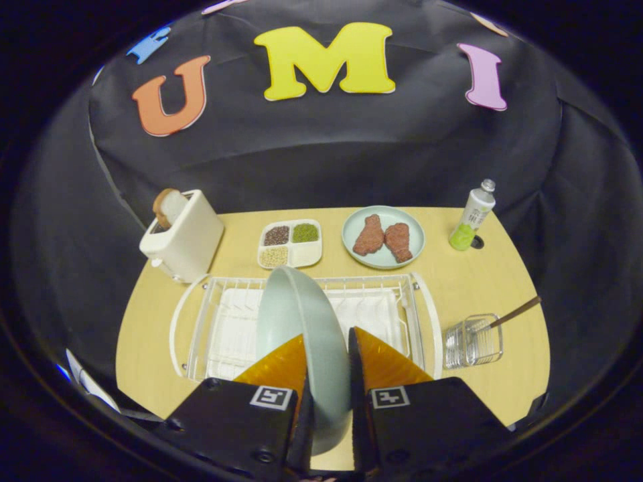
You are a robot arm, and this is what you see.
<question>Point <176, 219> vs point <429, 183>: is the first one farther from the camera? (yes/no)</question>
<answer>No</answer>
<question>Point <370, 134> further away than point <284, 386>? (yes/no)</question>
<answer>Yes</answer>
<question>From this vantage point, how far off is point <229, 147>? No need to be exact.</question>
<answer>58 cm</answer>
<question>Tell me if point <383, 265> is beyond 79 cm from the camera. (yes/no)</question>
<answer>No</answer>
